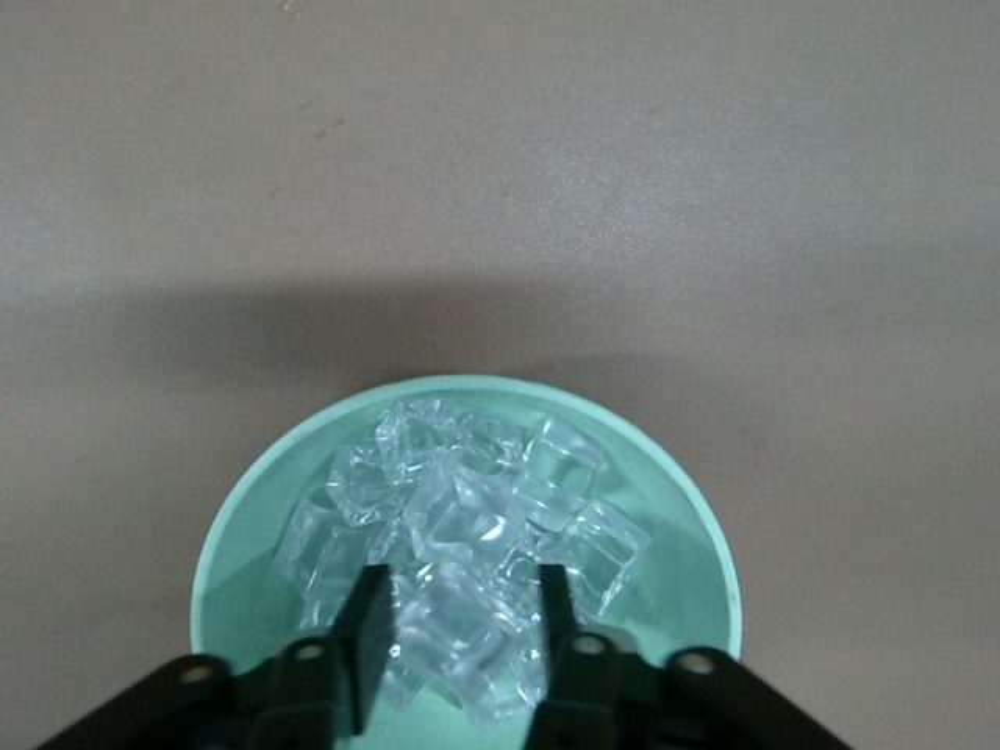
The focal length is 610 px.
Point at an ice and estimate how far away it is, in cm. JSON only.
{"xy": [360, 488], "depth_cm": 16.9}
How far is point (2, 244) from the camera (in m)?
0.183
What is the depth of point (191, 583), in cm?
20.4
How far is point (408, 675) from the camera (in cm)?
18.1
